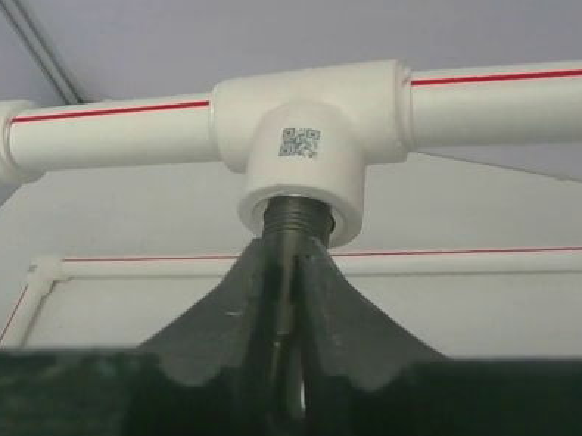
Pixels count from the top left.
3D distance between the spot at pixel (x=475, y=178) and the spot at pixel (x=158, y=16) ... 43 centimetres
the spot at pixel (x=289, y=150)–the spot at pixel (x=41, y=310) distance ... 60 centimetres
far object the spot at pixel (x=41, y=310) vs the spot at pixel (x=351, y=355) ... the spot at pixel (x=41, y=310)
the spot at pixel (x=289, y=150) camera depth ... 16 centimetres
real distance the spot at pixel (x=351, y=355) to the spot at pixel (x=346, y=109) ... 11 centimetres
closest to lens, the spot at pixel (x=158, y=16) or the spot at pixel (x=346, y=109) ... the spot at pixel (x=346, y=109)
